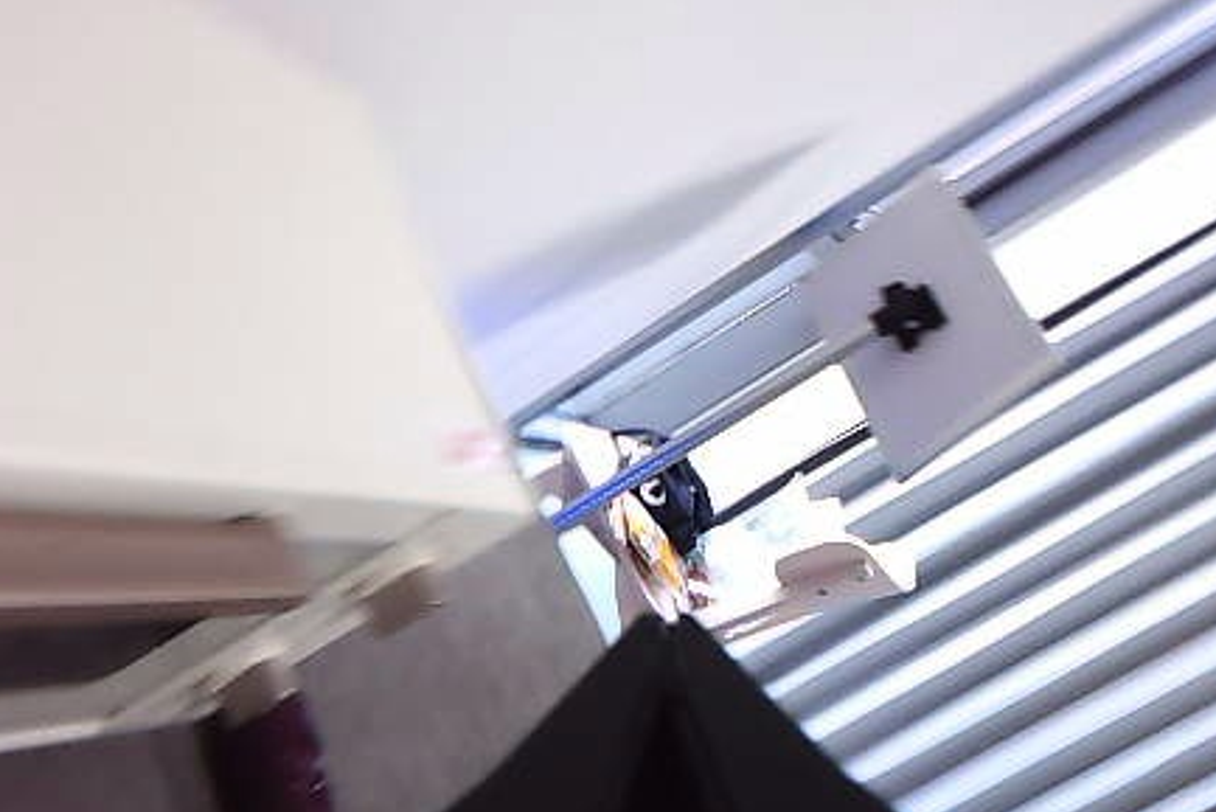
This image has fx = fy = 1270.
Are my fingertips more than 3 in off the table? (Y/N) Y.
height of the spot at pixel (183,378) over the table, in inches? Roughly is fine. 0 in.
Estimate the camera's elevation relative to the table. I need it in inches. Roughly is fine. 7 in.
